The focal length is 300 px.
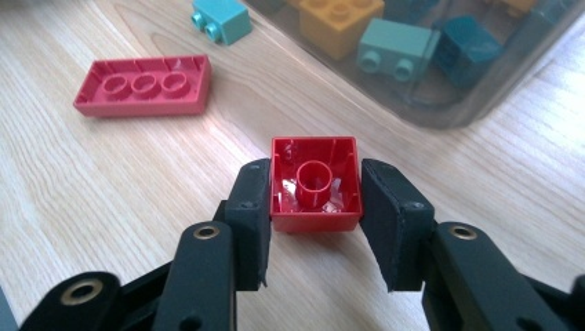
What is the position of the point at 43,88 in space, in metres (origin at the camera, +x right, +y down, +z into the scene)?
(-0.145, -0.045, 0.174)

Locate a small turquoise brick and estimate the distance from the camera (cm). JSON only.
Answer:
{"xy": [222, 21], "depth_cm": 16.8}

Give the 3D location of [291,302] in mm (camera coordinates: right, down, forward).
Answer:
(0, 50, 109)

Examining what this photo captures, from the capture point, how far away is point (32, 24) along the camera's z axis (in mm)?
206

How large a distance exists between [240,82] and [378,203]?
112 mm

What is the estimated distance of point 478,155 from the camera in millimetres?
132

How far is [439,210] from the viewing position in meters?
0.121

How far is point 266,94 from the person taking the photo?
0.158 m

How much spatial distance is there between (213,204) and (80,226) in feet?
0.193

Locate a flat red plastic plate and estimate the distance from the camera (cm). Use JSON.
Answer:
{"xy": [144, 86], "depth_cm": 15.8}

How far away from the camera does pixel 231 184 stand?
13.4 cm

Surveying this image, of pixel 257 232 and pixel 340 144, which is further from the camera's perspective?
pixel 340 144

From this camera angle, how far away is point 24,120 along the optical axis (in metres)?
0.163

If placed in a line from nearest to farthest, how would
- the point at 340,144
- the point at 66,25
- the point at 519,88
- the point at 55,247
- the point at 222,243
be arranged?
the point at 222,243, the point at 340,144, the point at 55,247, the point at 519,88, the point at 66,25

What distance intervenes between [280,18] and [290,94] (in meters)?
0.060

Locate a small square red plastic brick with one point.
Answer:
(315, 184)

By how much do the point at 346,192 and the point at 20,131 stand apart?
0.577ft

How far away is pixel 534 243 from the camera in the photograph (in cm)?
11.2

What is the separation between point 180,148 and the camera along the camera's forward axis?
146 millimetres
